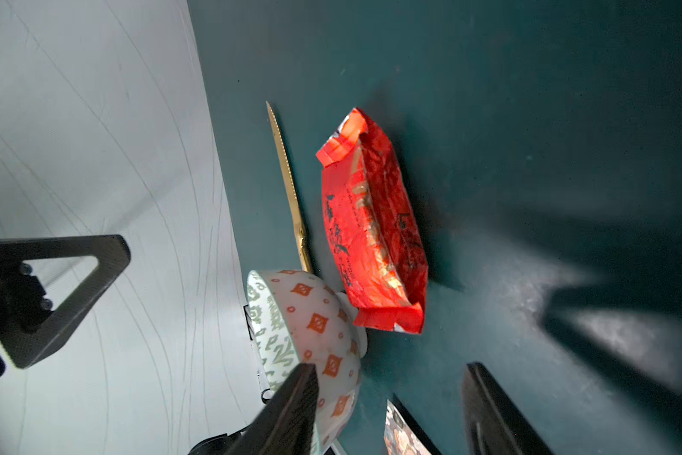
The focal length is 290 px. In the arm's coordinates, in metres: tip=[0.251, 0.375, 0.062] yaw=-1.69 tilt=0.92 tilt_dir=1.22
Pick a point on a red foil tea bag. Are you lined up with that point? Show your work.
Red foil tea bag: pixel (374, 240)
Going straight down, the gripper lands at: (474, 324)
Gap right in the picture ≈ -0.034 m
Gap up in the picture ≈ 0.032 m
Picture right, in the arm's axes = (cos(yaw), sin(yaw)) = (cos(-1.69), sin(-1.69)) = (-0.119, -0.993)
Picture up, in the arm's axes = (-sin(yaw), cos(yaw)) = (0.993, -0.119)
Move = gap right · picture right + gap up · picture up = -0.034 · (-0.119, -0.993) + 0.032 · (0.993, -0.119) = (0.036, 0.030) m
Goal = tip + move = (0.251, 0.375) + (0.036, 0.030) = (0.287, 0.405) m
Distance to move = √(0.036² + 0.030²) = 0.047 m
Lined up (within 0.02 m)? 0.047 ≥ 0.02, so no
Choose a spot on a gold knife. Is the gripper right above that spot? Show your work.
Gold knife: pixel (274, 124)
Going straight down, the gripper lands at: (474, 324)
Gap right in the picture ≈ -0.209 m
Gap up in the picture ≈ 0.079 m
Picture right, in the arm's axes = (cos(yaw), sin(yaw)) = (cos(-1.69), sin(-1.69)) = (-0.119, -0.993)
Picture up, in the arm's axes = (-sin(yaw), cos(yaw)) = (0.993, -0.119)
Move = gap right · picture right + gap up · picture up = -0.209 · (-0.119, -0.993) + 0.079 · (0.993, -0.119) = (0.103, 0.198) m
Goal = tip + move = (0.251, 0.375) + (0.103, 0.198) = (0.354, 0.573) m
Distance to move = √(0.103² + 0.198²) = 0.223 m
Lined up (within 0.02 m)? 0.223 ≥ 0.02, so no
